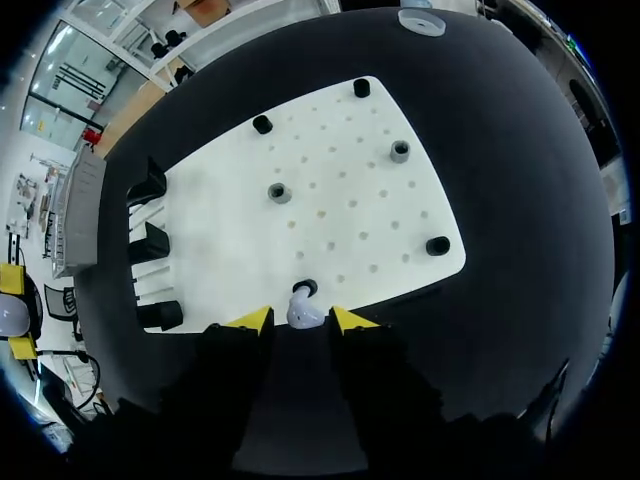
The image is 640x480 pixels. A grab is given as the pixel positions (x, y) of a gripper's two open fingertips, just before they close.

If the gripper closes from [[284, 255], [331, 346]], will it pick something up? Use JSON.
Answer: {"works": true}

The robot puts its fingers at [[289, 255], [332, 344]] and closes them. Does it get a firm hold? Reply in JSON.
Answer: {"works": true}

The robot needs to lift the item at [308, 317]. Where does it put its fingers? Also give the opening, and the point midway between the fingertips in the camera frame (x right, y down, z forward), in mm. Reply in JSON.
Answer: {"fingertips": [[283, 314], [337, 285]], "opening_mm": 37, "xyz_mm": [1, 38, 116]}

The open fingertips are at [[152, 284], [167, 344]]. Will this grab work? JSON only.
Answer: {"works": true}

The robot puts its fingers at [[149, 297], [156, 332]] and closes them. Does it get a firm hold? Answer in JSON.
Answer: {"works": true}

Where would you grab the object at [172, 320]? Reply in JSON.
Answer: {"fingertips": [[159, 290], [170, 337]]}

